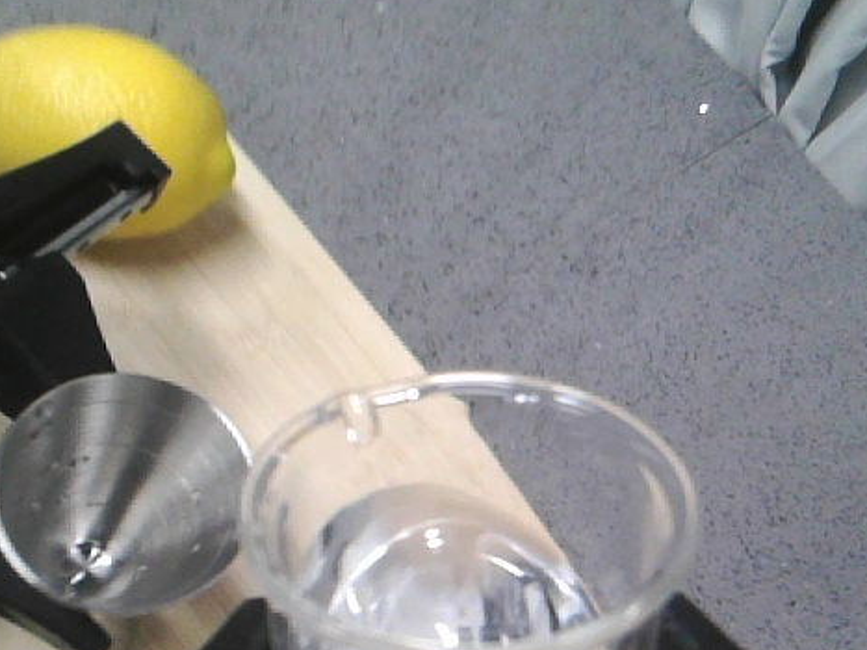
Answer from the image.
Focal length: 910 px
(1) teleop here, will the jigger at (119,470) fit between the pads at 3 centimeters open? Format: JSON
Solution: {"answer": false}
